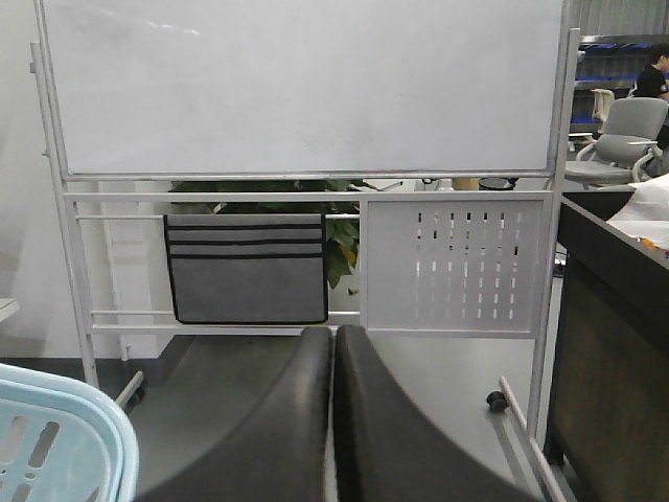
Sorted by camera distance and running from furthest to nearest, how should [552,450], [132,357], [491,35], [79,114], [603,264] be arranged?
[132,357], [552,450], [79,114], [491,35], [603,264]

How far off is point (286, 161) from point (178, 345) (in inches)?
42.79

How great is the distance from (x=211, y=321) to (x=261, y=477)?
1.353m

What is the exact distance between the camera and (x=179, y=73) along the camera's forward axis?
119.7 centimetres

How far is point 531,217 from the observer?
1241mm

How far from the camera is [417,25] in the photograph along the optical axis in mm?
1140

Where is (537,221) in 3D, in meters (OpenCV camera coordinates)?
(0.492, -0.038, 1.242)

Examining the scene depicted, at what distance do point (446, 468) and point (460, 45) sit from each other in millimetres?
1204

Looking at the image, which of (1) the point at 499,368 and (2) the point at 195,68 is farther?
(1) the point at 499,368

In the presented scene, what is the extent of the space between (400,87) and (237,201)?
47.0cm

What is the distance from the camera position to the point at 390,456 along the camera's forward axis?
0.068 m

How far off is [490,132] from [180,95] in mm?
725

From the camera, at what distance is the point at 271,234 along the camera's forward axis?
4.205 feet

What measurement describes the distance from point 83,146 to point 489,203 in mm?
989

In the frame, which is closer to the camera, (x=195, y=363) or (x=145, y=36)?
(x=145, y=36)

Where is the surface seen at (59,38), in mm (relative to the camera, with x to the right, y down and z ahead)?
(-625, -457, 1194)

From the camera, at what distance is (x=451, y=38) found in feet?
3.756

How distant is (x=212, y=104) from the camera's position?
1210 millimetres

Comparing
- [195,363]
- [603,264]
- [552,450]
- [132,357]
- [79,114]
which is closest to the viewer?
[603,264]

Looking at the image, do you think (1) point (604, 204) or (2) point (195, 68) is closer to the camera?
(2) point (195, 68)

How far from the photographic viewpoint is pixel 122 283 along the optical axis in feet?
5.664

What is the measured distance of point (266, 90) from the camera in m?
1.195

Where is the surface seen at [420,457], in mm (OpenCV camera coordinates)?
(12, 29, 68)
